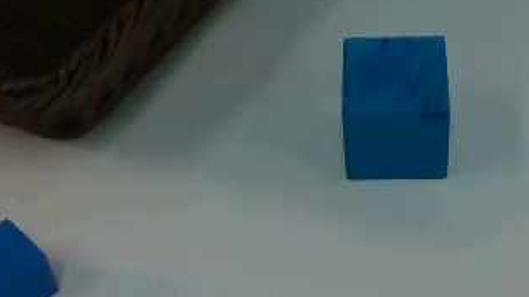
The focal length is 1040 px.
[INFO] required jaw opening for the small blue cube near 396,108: 4.8 centimeters
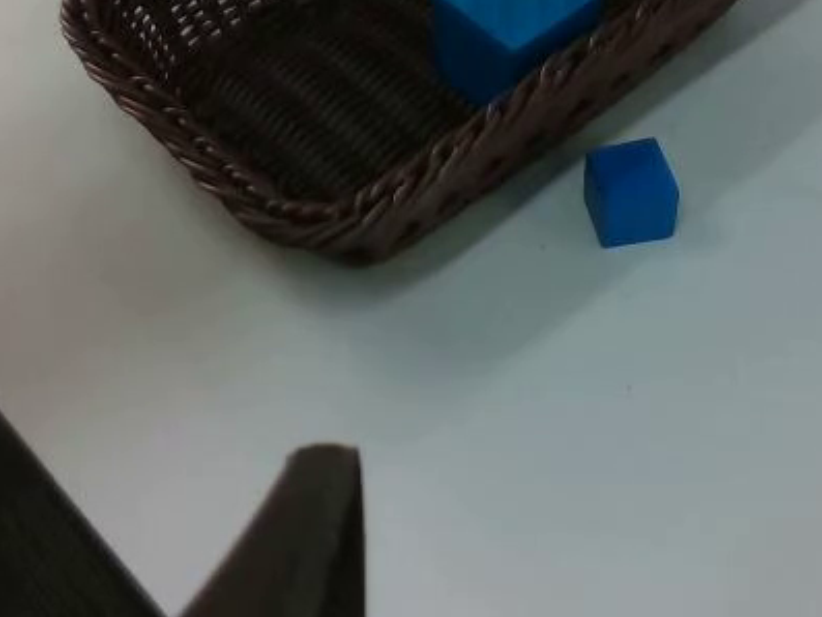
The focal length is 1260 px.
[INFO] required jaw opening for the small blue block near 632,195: 3.6 centimeters
